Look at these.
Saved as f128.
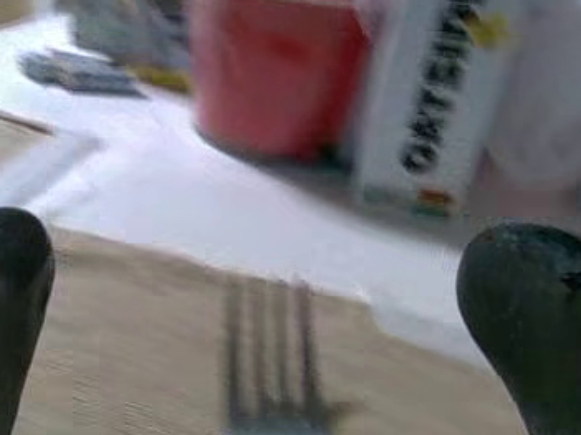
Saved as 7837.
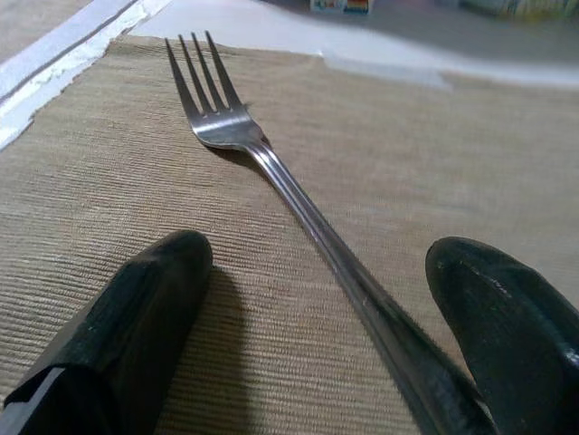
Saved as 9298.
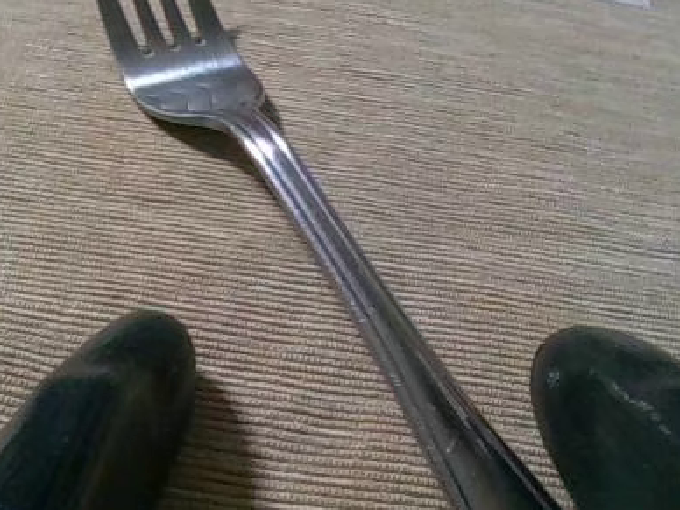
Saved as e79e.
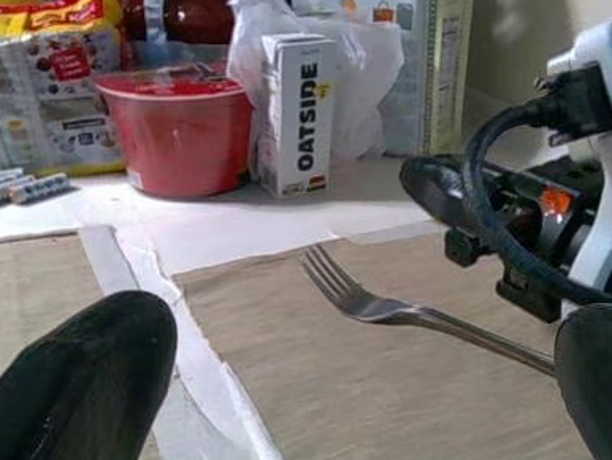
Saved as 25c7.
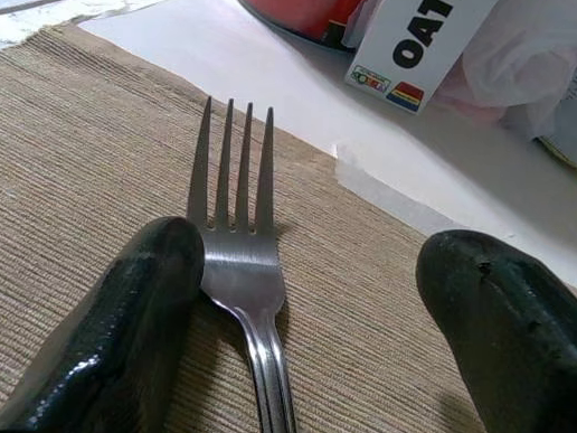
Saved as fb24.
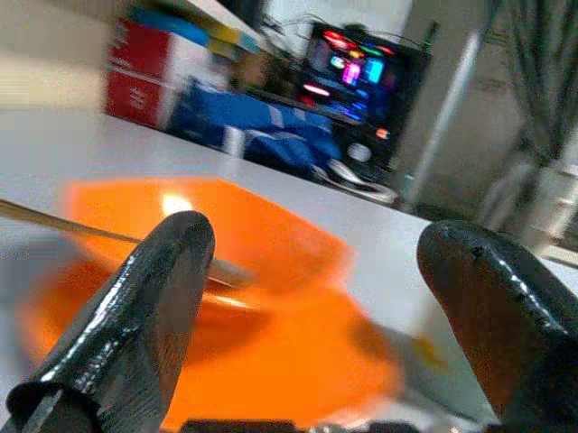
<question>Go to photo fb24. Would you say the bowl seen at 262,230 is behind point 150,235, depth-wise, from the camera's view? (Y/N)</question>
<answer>Y</answer>
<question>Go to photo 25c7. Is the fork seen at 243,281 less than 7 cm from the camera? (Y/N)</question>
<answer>N</answer>
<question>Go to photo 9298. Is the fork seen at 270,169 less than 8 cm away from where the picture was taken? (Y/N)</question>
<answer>N</answer>
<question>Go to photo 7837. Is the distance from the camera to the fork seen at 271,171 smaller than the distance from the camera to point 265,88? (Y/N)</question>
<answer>Y</answer>
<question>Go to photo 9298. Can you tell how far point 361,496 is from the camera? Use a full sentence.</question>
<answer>The picture puts point 361,496 at a depth of 9.4 cm.</answer>
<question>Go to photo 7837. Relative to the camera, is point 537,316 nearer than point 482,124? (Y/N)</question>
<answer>Y</answer>
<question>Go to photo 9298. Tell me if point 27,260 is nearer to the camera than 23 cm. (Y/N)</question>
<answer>Y</answer>
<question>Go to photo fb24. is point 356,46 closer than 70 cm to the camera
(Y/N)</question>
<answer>N</answer>
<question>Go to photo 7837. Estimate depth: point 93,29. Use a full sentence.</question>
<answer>The estimated depth of point 93,29 from the camera is 23.5 cm.</answer>
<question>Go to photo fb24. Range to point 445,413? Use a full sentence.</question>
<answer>The depth of point 445,413 is 22.9 cm.</answer>
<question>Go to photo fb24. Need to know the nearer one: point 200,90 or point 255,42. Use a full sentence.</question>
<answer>Point 200,90 and point 255,42 differ in depth, and the closer of them is point 200,90.</answer>
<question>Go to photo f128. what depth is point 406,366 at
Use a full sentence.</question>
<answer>Point 406,366 appears at a camera distance of 20.0 cm.</answer>
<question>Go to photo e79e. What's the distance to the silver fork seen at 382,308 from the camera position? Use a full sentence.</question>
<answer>The silver fork seen at 382,308 has a depth from the camera of 35.3 cm.</answer>
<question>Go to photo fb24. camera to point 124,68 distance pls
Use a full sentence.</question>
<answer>Point 124,68 appears at a camera distance of 82.4 cm.</answer>
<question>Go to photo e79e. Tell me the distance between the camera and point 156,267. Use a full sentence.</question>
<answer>Point 156,267 lies at roughly 40.3 cm from the camera.</answer>
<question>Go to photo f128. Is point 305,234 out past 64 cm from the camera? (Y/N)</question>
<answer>N</answer>
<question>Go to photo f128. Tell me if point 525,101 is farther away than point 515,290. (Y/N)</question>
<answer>Y</answer>
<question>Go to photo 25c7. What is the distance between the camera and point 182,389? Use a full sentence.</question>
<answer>Looking through the camera, point 182,389 is about 9.0 cm away.</answer>
